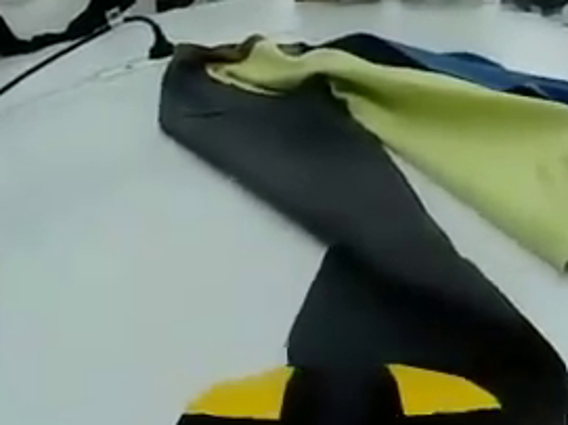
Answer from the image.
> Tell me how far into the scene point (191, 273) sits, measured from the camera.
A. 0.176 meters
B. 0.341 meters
A
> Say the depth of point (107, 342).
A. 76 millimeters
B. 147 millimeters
B
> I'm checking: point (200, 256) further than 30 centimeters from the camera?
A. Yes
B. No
B
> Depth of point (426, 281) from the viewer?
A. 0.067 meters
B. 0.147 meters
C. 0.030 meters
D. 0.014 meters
B
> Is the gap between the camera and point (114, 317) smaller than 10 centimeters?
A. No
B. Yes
A
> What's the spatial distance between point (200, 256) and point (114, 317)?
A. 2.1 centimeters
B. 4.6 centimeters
B
